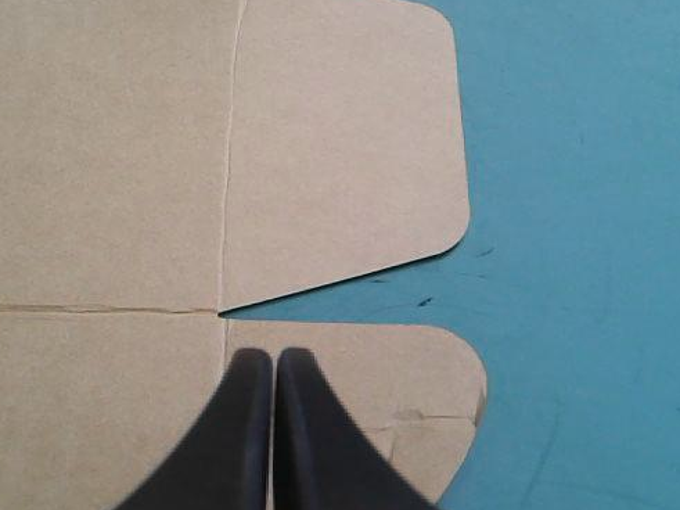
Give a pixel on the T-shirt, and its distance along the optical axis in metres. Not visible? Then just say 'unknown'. unknown
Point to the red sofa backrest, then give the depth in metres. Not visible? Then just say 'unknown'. unknown
Is a brown box visible? yes
